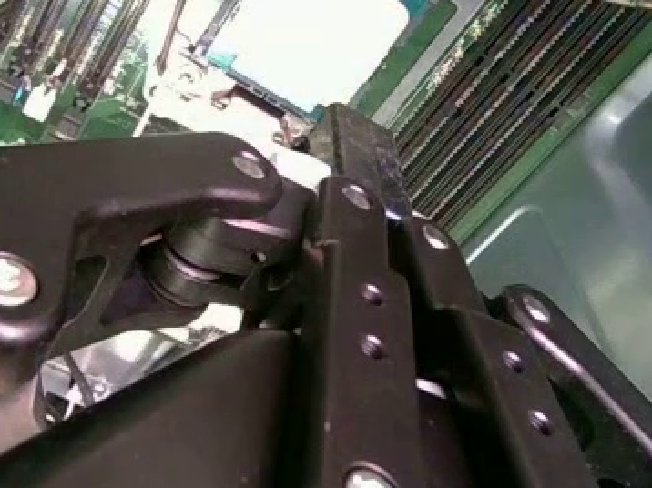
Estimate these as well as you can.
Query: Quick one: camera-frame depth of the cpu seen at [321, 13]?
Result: The range from the camera to the cpu seen at [321, 13] is 20.3 cm.
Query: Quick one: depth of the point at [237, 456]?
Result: The range from the camera to the point at [237, 456] is 7.2 cm.
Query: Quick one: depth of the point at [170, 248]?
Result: The range from the camera to the point at [170, 248] is 11.1 cm.
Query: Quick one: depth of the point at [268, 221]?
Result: The range from the camera to the point at [268, 221] is 11.5 cm.
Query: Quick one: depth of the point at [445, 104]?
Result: The range from the camera to the point at [445, 104] is 22.8 cm.
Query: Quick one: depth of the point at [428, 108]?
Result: The range from the camera to the point at [428, 108] is 22.9 cm.
